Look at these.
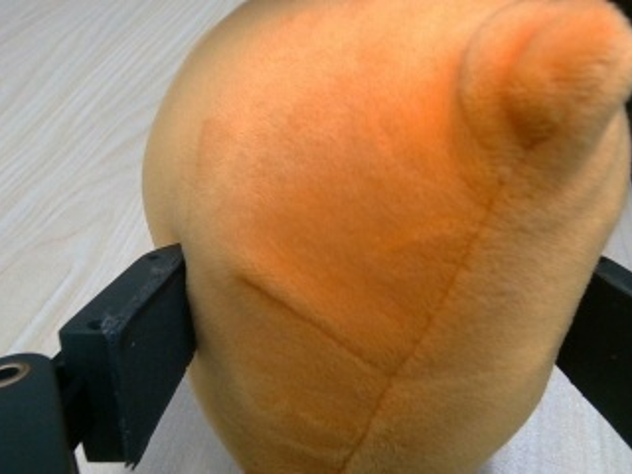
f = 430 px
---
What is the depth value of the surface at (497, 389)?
About 6.5 centimeters from the camera.
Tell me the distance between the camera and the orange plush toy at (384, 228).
5.9 centimeters.
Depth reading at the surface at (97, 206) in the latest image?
20.1 centimeters or so.
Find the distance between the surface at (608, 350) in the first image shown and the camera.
It's roughly 7.4 centimeters from the lens.
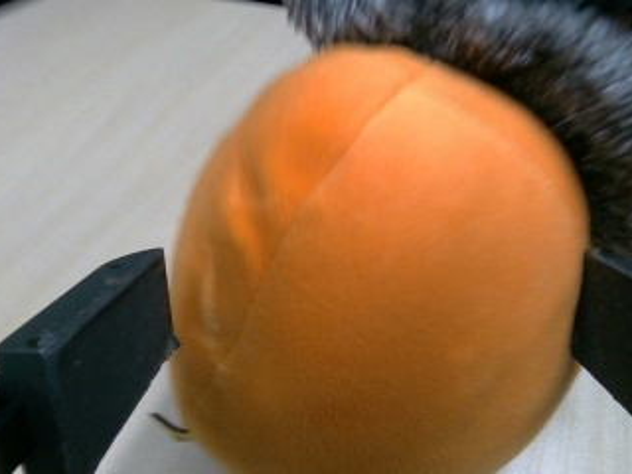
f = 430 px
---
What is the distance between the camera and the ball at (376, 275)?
Roughly 7.4 centimeters.
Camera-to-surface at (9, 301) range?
20.5 centimeters, roughly.
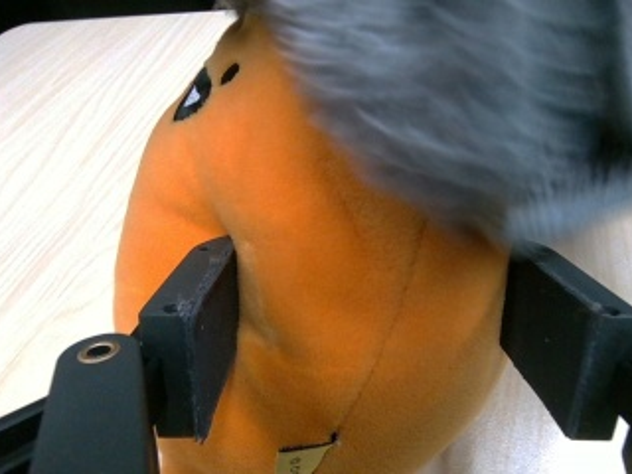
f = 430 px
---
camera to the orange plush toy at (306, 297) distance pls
Roughly 7.7 centimeters.
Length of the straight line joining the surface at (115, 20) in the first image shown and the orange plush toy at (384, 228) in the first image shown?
Close to 36.4 centimeters.
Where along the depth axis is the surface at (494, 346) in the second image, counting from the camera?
I'd say 7.6 centimeters.
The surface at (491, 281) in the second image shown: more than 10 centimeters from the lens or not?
no
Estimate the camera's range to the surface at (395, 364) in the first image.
It's roughly 6.2 centimeters from the lens.
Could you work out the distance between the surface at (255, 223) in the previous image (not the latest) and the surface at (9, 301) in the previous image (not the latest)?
They're about 18.2 centimeters apart.
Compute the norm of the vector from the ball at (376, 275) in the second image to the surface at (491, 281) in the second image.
They're about 2.0 centimeters apart.
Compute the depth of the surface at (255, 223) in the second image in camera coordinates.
Somewhere near 8.5 centimeters.
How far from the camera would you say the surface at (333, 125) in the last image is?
The camera is 7.1 centimeters from the surface at (333, 125) in the last image.
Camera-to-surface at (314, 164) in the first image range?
It's roughly 6.2 centimeters from the lens.
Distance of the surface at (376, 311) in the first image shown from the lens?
Depth: 6.1 centimeters.
